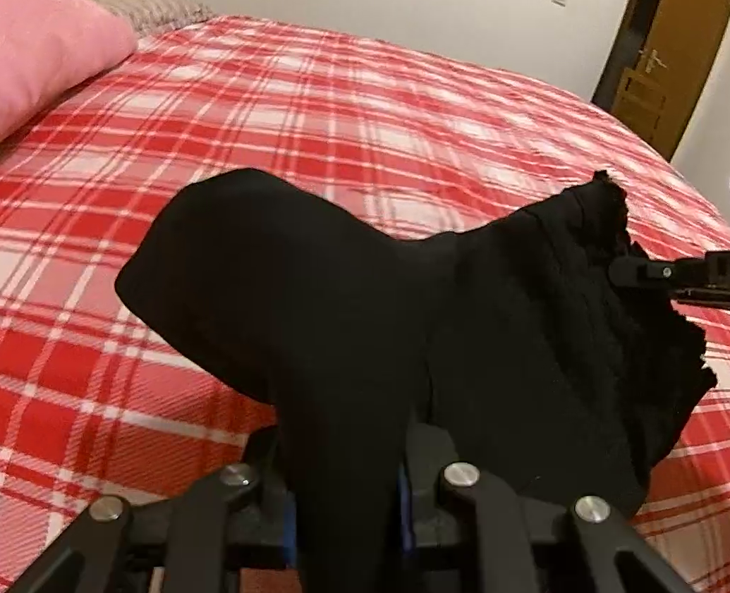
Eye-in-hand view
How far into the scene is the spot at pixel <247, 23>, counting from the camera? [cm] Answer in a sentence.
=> From the viewpoint of this photo, the spot at pixel <247, 23> is 102.4 centimeters away.
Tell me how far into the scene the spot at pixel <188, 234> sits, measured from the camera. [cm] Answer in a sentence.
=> The spot at pixel <188, 234> lies at roughly 11.9 centimeters from the camera.
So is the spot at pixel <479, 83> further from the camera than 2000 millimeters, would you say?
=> Nope
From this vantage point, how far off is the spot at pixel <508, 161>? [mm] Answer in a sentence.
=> Looking through the camera, the spot at pixel <508, 161> is about 594 millimeters away.
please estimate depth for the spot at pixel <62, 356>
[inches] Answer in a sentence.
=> Looking through the camera, the spot at pixel <62, 356> is about 7.8 inches away.
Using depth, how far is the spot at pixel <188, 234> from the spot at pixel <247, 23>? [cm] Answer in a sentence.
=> The spot at pixel <188, 234> and the spot at pixel <247, 23> sit about 121.6 centimeters from each other.
